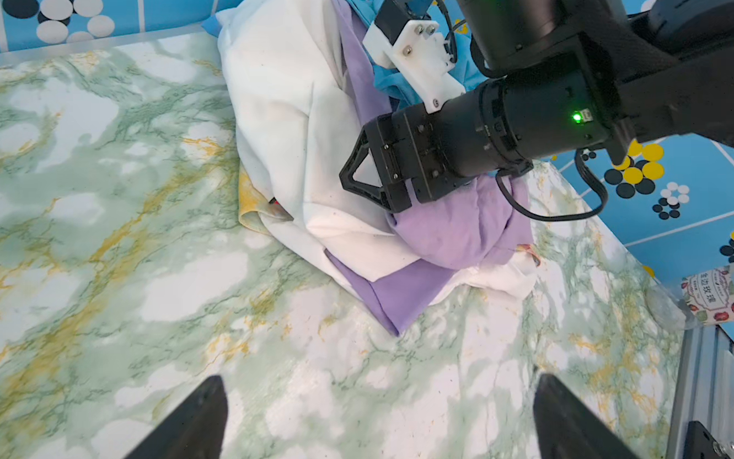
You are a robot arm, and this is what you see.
From the lens, point [115, 289] is about 29.0 cm away.
In this image, the depth of point [98, 415] is roughly 26.2 cm.
Seen from the camera, point [706, 11] lies at a depth of 14.2 cm.
Point [669, 208] sits 58.9 cm from the camera.
Depth-wise, of point [320, 440] and point [512, 100], the nearer is point [512, 100].
In this image, the depth of point [229, 364] is roughly 30.3 cm.
